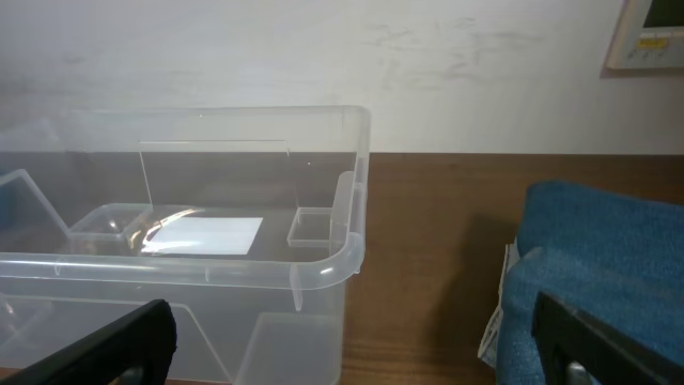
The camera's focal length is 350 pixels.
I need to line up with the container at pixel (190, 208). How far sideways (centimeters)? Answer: The lateral move that lines the hand up with the container at pixel (190, 208) is 20 centimeters to the left.
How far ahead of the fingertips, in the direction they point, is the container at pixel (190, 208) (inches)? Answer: Looking down the gripper's axis, the fingertips are behind the container at pixel (190, 208) by 13 inches.
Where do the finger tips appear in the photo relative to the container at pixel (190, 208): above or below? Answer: In the photo, the finger tips are below the container at pixel (190, 208).
